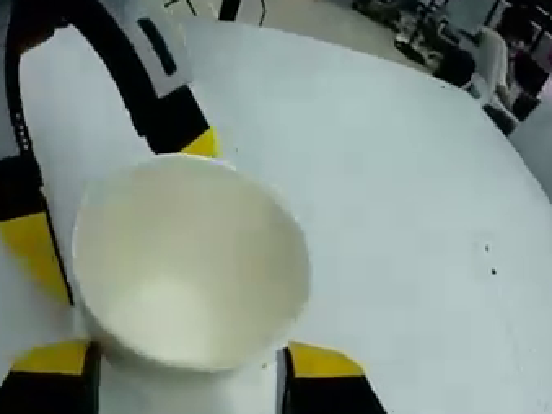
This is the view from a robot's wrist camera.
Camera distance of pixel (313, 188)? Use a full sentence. Relative to the camera, pixel (313, 188) sits at a depth of 326 mm.
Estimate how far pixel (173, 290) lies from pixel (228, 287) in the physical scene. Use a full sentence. The straight-line distance between pixel (228, 287) and pixel (173, 290) is 20 mm.
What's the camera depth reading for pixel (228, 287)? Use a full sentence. By my estimate, pixel (228, 287) is 119 mm from the camera.
